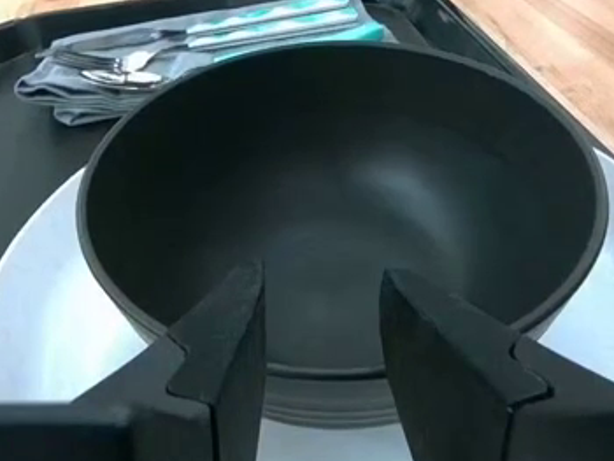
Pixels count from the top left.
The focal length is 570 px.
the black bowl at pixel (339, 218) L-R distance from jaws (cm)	right by 1.8
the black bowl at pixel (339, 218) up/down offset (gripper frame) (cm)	down by 3.8
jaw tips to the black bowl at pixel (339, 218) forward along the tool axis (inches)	4.9
